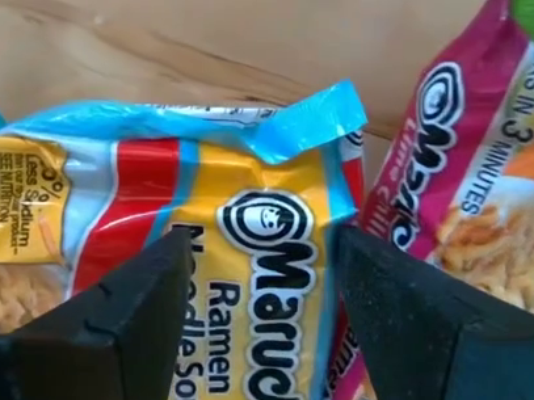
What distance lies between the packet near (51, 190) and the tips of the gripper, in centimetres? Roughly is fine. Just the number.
6
